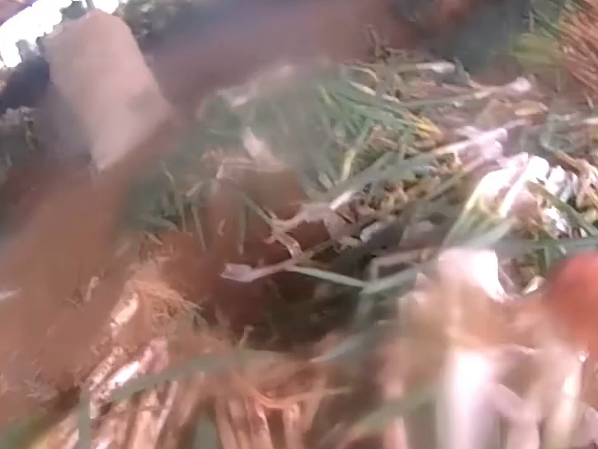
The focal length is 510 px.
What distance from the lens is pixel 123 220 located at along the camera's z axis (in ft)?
6.778

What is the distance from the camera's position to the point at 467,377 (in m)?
0.318

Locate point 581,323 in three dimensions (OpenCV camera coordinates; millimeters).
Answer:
(209, 71, 331)

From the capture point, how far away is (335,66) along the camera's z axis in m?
1.957

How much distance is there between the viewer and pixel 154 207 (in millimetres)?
1965

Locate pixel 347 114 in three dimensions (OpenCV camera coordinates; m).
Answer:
(0.162, -0.389, 1.773)

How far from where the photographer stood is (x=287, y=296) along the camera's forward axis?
1.323 m

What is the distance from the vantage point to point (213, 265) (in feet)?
5.230

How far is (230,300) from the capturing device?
4.697 ft

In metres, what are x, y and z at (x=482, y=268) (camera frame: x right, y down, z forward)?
(0.288, 0.066, 0.764)

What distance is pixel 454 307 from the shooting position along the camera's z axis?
72.8 centimetres

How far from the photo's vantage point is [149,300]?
2.593 ft
